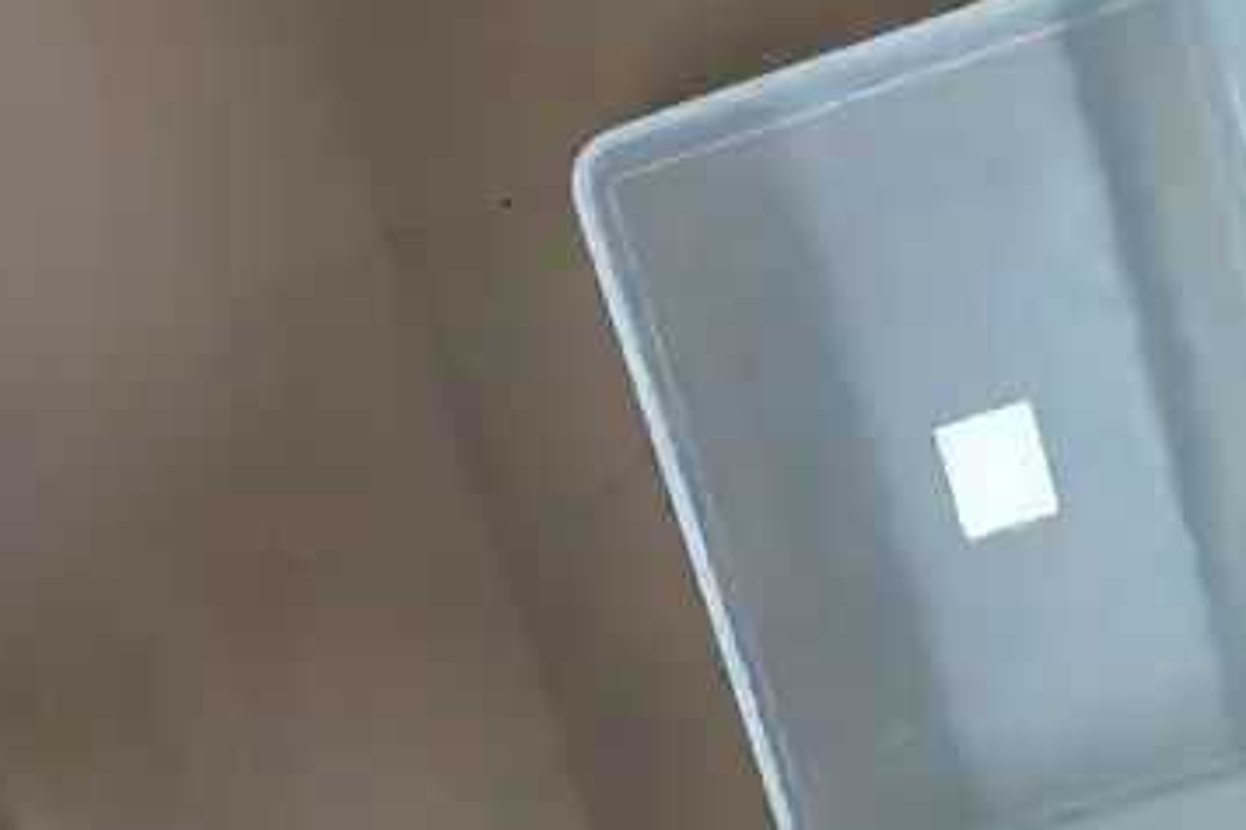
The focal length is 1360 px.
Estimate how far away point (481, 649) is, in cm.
52.8
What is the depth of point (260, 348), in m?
0.510
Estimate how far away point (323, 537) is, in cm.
52.3
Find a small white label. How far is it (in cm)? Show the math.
Pixel: (992, 453)
Endpoints: (981, 415), (1013, 526)
Size in pixels = √((1013 - 981)² + (526 - 415)²) = 116 px
Physical size ≈ 4.4 cm
Depth = focal length × physical size / size in pixels = 1360 × 4.4 / 116 = 51.6 cm
